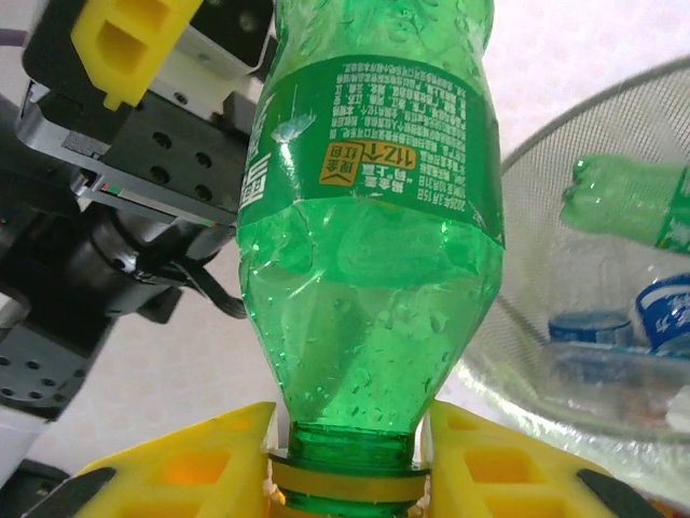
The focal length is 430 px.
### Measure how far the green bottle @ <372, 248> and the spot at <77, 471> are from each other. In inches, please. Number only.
28.6

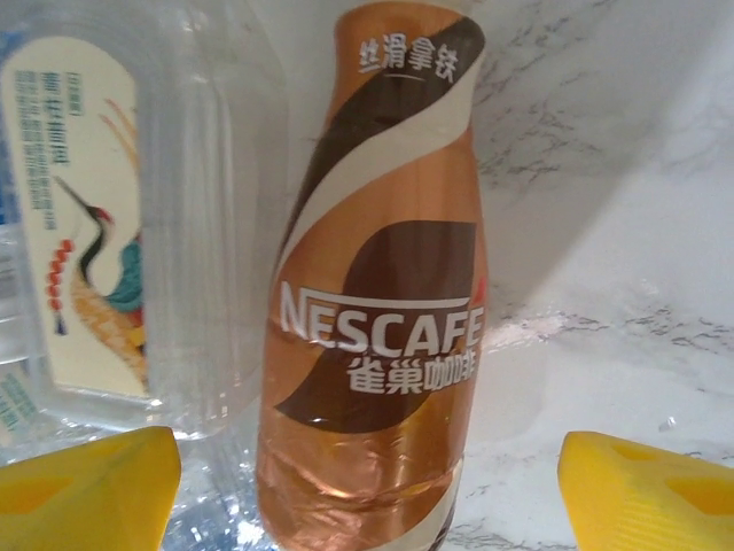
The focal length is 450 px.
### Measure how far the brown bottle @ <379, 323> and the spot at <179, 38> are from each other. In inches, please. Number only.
2.8

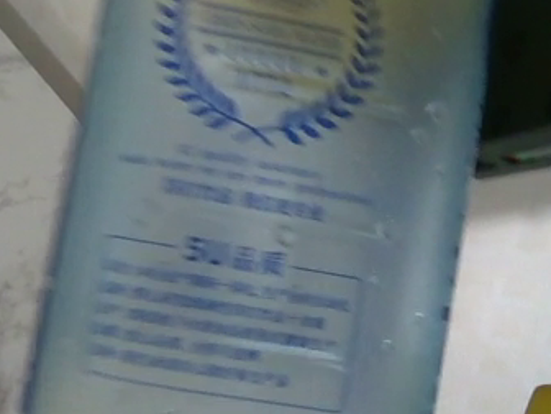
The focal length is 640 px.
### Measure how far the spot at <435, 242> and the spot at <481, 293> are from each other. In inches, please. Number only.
22.8

